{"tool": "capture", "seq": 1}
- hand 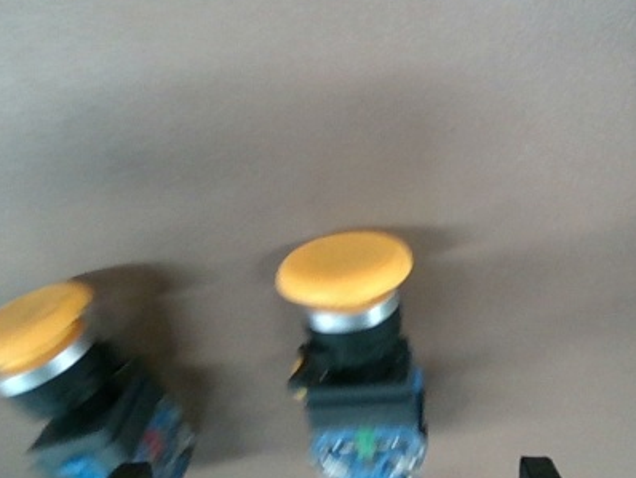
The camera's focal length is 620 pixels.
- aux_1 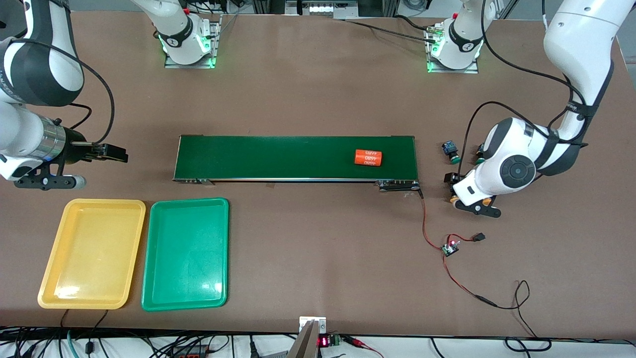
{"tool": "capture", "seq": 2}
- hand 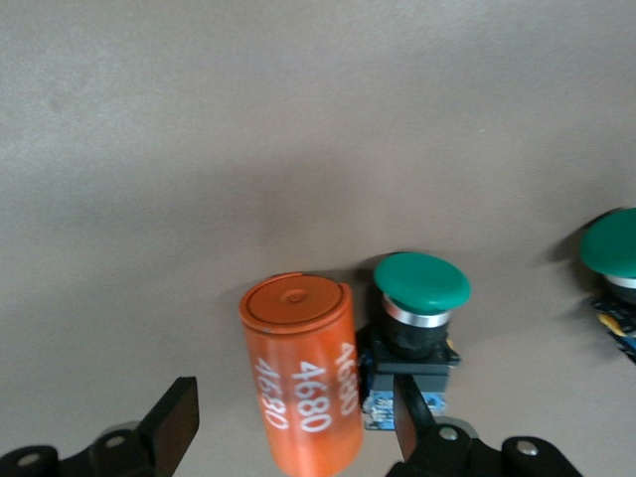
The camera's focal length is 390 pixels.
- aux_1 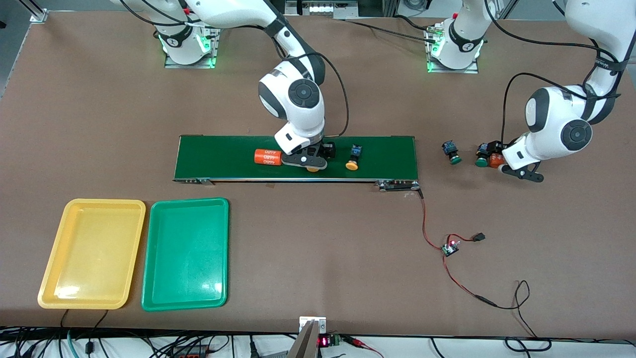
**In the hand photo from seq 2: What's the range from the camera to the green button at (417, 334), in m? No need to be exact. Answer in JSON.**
{"estimate_m": 0.16}

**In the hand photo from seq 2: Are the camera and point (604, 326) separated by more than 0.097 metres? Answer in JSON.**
{"estimate": true}

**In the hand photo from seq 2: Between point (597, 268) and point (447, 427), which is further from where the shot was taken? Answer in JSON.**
{"estimate": "point (597, 268)"}

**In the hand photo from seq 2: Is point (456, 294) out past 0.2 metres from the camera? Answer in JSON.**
{"estimate": false}

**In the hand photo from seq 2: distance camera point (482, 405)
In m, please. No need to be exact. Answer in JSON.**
{"estimate_m": 0.21}

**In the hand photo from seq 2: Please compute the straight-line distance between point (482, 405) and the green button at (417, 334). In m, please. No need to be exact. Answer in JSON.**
{"estimate_m": 0.09}

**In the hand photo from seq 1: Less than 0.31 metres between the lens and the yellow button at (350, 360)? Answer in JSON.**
{"estimate": true}

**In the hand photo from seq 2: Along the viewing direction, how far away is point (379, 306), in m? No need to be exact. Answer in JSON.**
{"estimate_m": 0.18}

